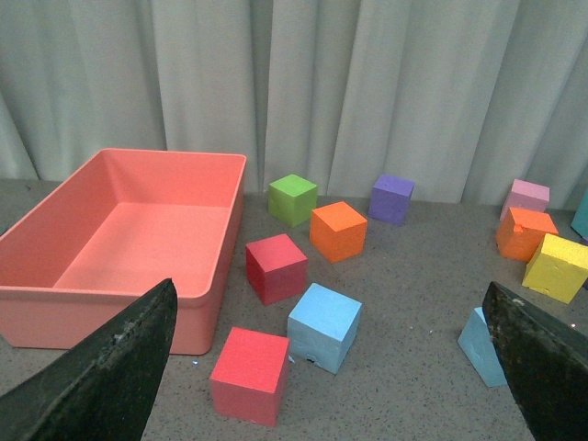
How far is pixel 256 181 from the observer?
72.6 centimetres

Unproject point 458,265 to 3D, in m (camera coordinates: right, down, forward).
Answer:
(0.257, 0.061, 0.567)

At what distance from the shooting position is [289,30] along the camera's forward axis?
0.56 meters

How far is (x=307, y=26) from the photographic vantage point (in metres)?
0.56

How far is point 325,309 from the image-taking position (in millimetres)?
397

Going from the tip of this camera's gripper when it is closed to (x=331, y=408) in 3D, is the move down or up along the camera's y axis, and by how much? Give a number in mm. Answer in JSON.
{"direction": "down", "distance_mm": 163}

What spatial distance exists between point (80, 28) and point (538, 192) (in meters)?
0.80

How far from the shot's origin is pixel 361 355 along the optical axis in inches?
16.44

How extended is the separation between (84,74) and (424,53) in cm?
57.8

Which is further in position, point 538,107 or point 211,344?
point 538,107

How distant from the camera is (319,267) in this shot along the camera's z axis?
544 millimetres

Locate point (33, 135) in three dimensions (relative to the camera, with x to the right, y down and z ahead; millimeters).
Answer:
(-497, -173, 695)

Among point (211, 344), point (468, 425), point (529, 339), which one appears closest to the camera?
point (529, 339)

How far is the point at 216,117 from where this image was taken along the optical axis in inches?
25.68

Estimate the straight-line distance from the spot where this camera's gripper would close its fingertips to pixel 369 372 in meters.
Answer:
0.34

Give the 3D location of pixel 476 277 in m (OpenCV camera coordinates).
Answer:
(0.272, 0.077, 0.542)

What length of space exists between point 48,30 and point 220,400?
0.65 metres

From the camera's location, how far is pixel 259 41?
0.60 m

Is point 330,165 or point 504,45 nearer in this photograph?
point 504,45

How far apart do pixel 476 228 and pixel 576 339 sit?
0.64m

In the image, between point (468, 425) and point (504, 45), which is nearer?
point (468, 425)

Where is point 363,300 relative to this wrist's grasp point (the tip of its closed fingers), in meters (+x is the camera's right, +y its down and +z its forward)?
(0.084, 0.082, 0.389)

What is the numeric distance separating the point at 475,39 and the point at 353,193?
0.32 meters

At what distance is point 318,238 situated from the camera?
1.867ft

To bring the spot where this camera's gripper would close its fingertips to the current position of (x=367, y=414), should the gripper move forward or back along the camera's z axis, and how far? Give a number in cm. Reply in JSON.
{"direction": "forward", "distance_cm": 25.7}

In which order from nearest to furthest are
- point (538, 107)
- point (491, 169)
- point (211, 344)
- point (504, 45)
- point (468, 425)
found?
point (468, 425) < point (211, 344) < point (504, 45) < point (538, 107) < point (491, 169)

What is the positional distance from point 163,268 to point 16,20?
476 millimetres
